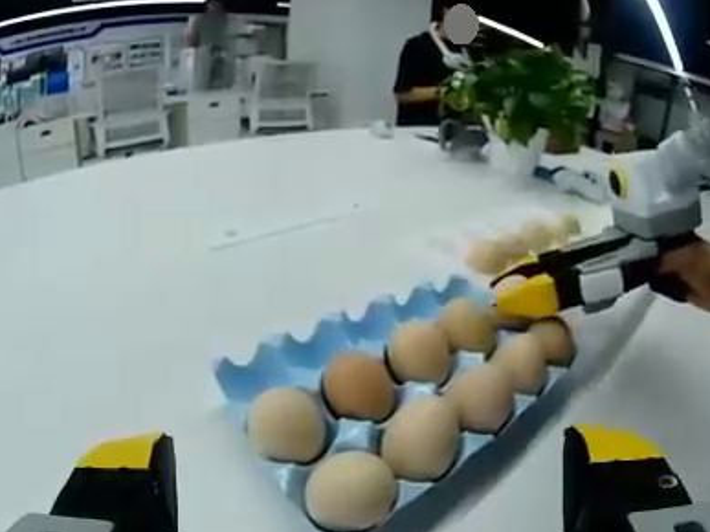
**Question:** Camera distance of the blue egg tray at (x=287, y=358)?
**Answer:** 10.1 inches, roughly.

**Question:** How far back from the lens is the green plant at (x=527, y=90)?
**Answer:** Close to 29.7 inches.

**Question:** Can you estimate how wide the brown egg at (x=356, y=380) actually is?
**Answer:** 1.6 inches or so.

